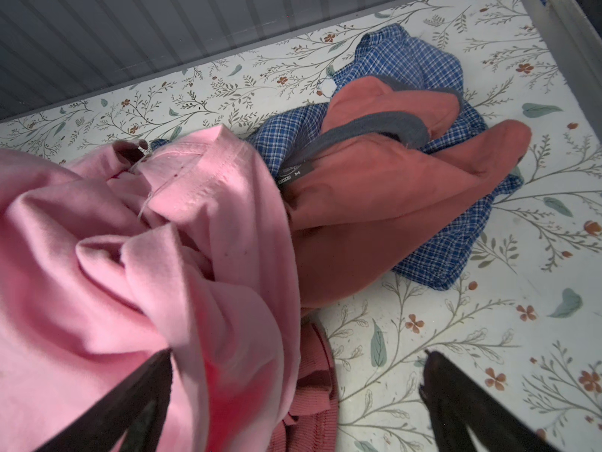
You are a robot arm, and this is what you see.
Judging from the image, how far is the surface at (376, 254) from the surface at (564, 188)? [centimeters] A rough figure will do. The Euclidean distance from the surface at (376, 254) to the surface at (564, 188) measures 18 centimetres.
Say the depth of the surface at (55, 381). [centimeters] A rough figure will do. The z-distance from the camera to the surface at (55, 381) is 12 centimetres.
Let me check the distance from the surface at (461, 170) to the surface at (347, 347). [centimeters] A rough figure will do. The surface at (461, 170) and the surface at (347, 347) sit about 16 centimetres from each other.
